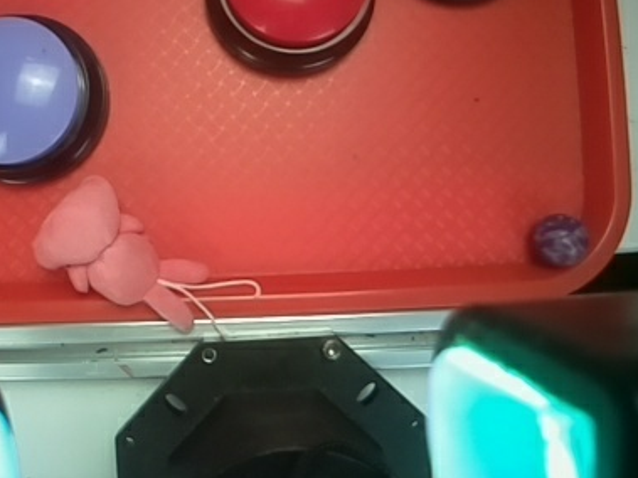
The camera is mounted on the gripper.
**Question:** farther from camera: the surface at x=127, y=214 or the surface at x=68, y=229?
**Answer:** surface at x=127, y=214

**Question:** depth of the surface at x=416, y=270
Measure in millimetres.
**Answer:** 302

**Question:** How far is the surface at x=164, y=359 from where the picture was taken? Measure in millimetres.
**Answer:** 277

**Question:** Estimate, in the real 3D scene, the distance from the surface at x=332, y=95 to the surface at x=622, y=118. Measure in millimetres.
**Answer:** 155

**Question:** If I drew a straight line from the surface at x=127, y=214 to the surface at x=367, y=355, how long would it be? Measure in millimetres.
**Answer:** 143

**Question:** What's the camera depth reading for the surface at x=622, y=118? Measure in millimetres.
**Answer:** 310

**Question:** does the surface at x=367, y=355 sit further than 600 mm away from the lens
**Answer:** no

